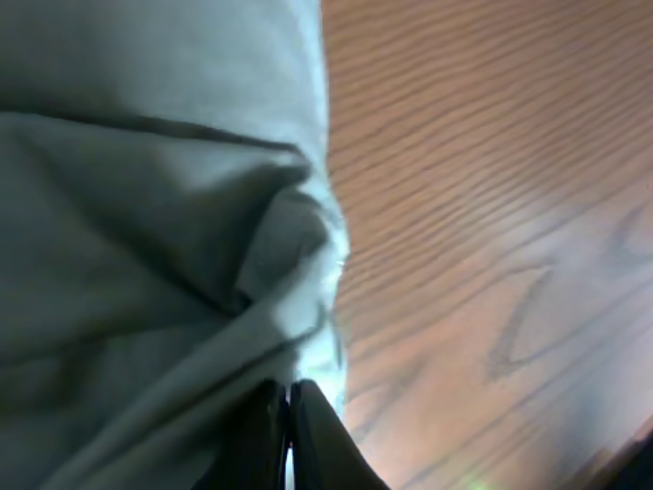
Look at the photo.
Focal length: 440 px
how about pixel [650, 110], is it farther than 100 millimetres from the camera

yes

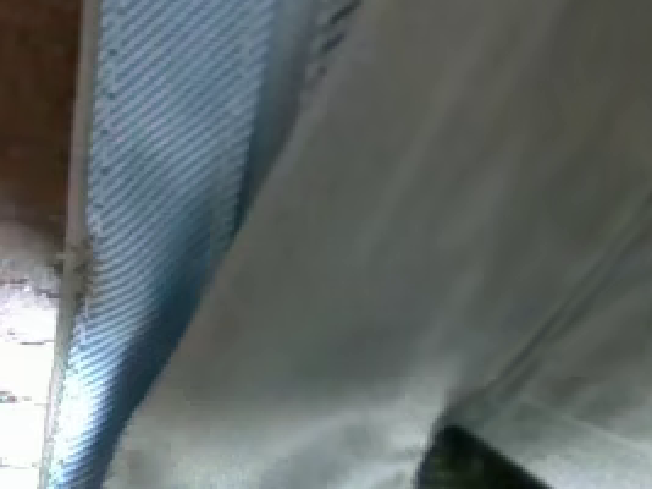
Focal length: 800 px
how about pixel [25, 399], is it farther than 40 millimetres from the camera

yes

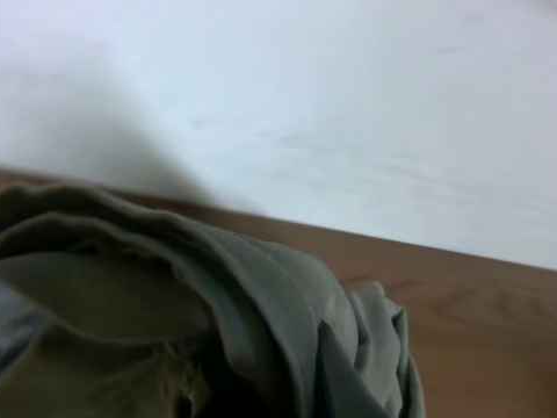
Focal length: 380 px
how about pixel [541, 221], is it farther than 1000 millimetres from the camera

no

